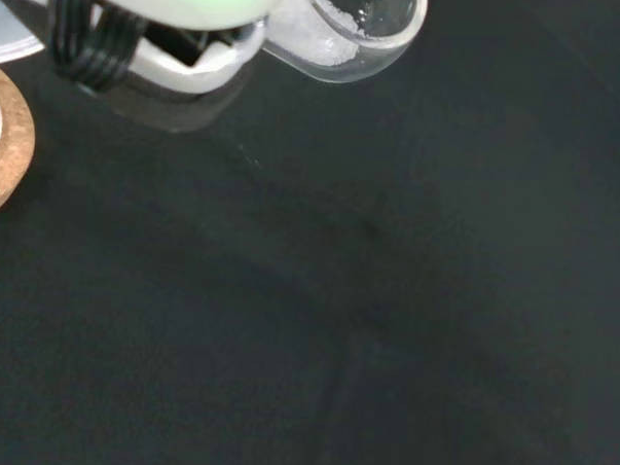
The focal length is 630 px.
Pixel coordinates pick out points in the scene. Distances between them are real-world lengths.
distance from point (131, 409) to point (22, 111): 14.7 cm.
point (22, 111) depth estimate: 28.4 cm.
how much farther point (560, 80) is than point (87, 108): 31.2 cm.
